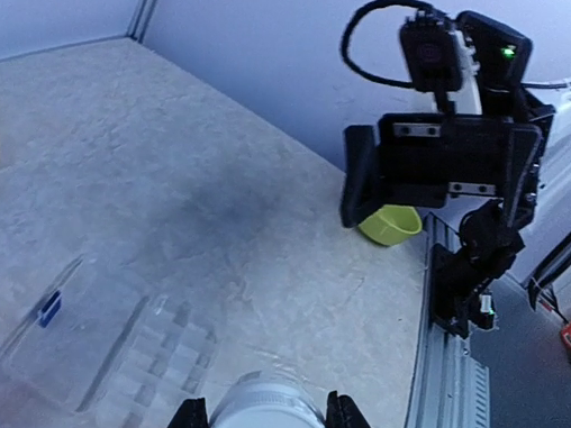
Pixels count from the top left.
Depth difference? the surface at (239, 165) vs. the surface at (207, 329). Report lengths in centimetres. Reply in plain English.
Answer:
The depth of the surface at (239, 165) exceeds that of the surface at (207, 329) by 22.0 cm.
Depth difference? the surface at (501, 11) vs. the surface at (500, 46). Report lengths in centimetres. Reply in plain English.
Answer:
The depth of the surface at (501, 11) exceeds that of the surface at (500, 46) by 28.0 cm.
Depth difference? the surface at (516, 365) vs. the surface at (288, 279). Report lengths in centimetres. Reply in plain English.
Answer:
The depth of the surface at (516, 365) exceeds that of the surface at (288, 279) by 8.9 cm.
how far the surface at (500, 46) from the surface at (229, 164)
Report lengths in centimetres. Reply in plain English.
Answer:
Going straight from the surface at (500, 46) to the surface at (229, 164) covers 37.6 cm.
